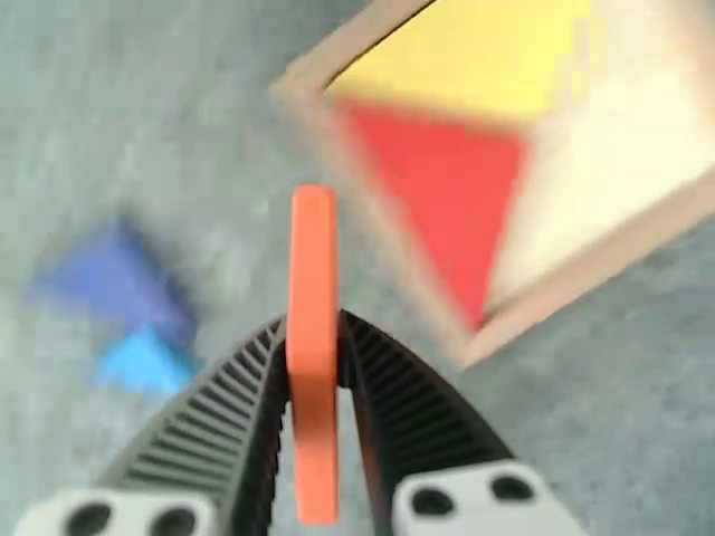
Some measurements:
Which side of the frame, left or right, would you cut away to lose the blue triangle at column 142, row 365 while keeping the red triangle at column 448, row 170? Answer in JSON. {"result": "left"}
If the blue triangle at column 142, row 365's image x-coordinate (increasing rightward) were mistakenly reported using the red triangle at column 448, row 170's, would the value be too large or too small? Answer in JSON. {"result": "too large"}
